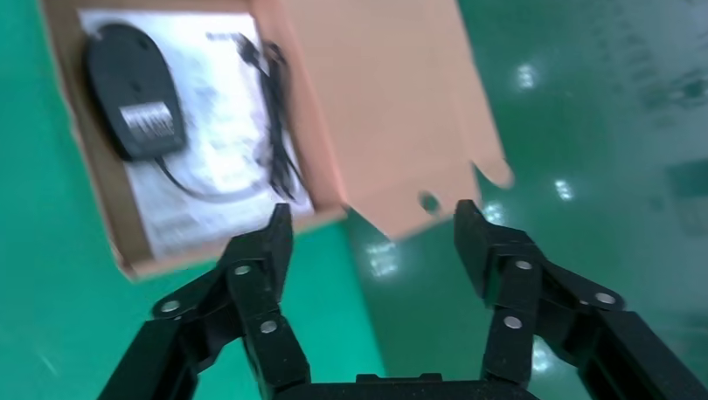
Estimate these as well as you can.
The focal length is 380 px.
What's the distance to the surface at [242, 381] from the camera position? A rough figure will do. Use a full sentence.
The z-distance from the camera to the surface at [242, 381] is 12 in.
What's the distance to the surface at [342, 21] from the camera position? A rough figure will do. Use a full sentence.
The z-distance from the camera to the surface at [342, 21] is 15 in.
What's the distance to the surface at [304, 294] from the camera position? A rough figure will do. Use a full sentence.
The z-distance from the camera to the surface at [304, 294] is 14 in.
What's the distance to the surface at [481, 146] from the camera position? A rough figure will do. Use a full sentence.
The z-distance from the camera to the surface at [481, 146] is 18 in.
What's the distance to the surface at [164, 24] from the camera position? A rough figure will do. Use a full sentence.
The z-distance from the camera to the surface at [164, 24] is 13 in.
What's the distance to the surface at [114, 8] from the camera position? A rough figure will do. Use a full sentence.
The z-distance from the camera to the surface at [114, 8] is 12 in.
